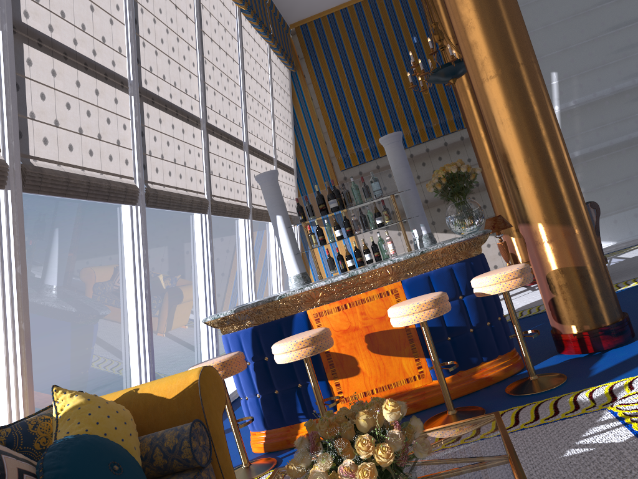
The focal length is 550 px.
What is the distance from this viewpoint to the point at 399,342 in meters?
3.89

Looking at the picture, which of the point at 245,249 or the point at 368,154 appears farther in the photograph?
the point at 368,154

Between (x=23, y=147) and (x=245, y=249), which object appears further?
(x=245, y=249)

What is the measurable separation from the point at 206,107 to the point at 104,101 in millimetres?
2160

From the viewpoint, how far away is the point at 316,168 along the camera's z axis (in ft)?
34.9

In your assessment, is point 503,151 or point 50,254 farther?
point 50,254

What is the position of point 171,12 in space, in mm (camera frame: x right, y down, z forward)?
(-1636, -2392, 5674)

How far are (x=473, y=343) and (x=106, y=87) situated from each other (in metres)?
3.46

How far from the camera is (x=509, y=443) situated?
1.87 m

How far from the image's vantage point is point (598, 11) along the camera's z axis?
9.64 m

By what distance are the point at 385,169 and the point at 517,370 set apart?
22.5 feet

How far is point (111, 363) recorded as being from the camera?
23.6 m

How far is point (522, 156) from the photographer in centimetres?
399

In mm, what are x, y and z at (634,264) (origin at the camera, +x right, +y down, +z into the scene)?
(3982, 246, 7247)

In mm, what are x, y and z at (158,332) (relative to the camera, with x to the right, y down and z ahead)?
(-7888, 3966, 25301)

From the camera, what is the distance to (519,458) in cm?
260

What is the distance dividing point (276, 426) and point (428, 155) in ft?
24.1

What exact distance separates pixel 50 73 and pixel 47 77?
0.04 m

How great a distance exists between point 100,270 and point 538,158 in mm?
23304

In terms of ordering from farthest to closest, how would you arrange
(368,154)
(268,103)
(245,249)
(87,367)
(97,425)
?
1. (87,367)
2. (368,154)
3. (268,103)
4. (245,249)
5. (97,425)

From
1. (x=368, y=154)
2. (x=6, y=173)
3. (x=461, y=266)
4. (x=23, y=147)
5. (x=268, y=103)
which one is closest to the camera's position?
(x=6, y=173)

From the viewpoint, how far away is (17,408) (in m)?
3.30

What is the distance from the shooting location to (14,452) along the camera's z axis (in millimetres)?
2027
